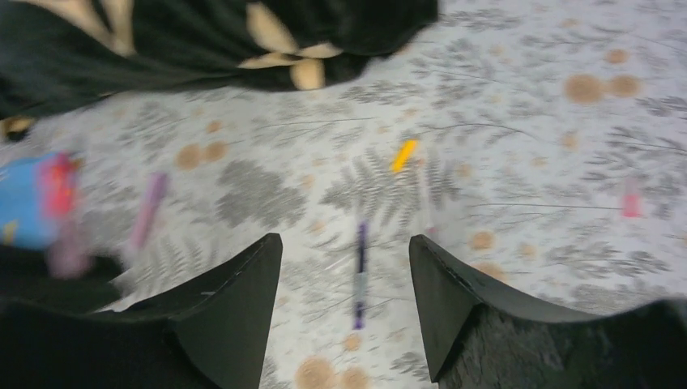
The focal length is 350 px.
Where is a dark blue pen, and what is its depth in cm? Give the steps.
Pixel: (361, 271)
Endpoints: (358, 329), (363, 220)
Apparent span = √((363 − 358)² + (329 − 220)²) = 109 px
Actual span ≈ 11.8 cm
Depth = focal length × actual span ÷ apparent span = 350 × 11.8 ÷ 109 = 37.9 cm
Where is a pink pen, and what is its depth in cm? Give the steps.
Pixel: (155, 190)
Endpoints: (130, 258), (162, 173)
Apparent span = √((162 − 130)² + (258 − 173)²) = 91 px
Actual span ≈ 11.9 cm
Depth = focal length × actual span ÷ apparent span = 350 × 11.9 ÷ 91 = 45.8 cm
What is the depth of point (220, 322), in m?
0.08
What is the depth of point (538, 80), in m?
0.40
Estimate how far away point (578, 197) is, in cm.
35.9
